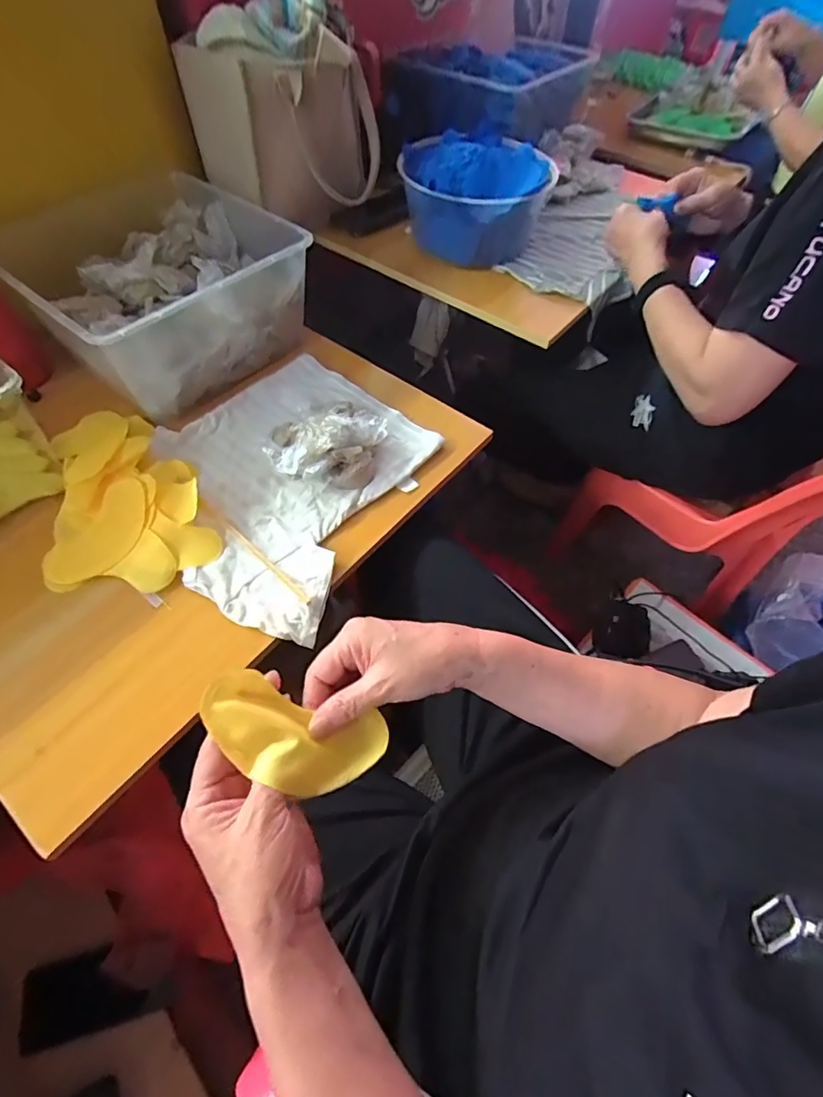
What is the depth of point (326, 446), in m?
0.548
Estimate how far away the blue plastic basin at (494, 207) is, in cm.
74.9
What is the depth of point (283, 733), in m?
0.312
